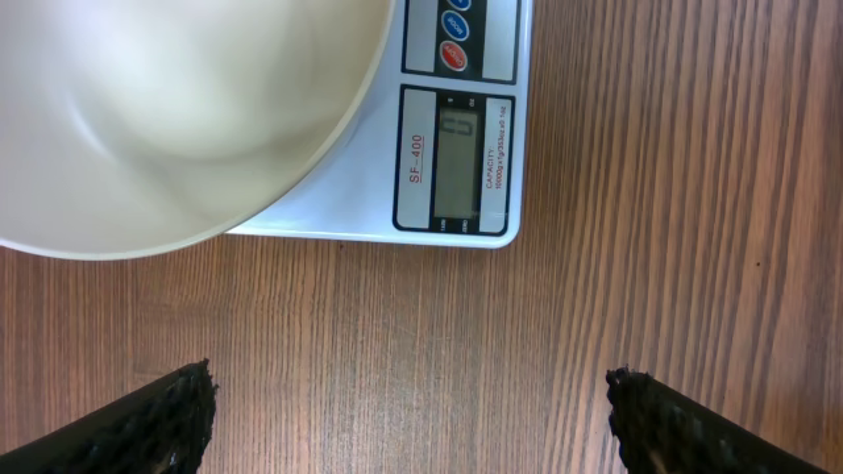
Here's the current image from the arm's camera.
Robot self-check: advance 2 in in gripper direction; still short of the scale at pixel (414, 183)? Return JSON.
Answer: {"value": true}
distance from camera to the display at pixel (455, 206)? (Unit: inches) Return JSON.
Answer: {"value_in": 8.0}
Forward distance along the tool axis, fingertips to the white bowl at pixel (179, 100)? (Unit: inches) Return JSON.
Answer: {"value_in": 4.5}
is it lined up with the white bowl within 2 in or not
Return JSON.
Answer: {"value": false}
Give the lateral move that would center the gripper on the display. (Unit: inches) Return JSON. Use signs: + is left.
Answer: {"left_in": -0.6}
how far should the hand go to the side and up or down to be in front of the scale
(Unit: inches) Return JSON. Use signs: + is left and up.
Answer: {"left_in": 0.1, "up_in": 0.3}
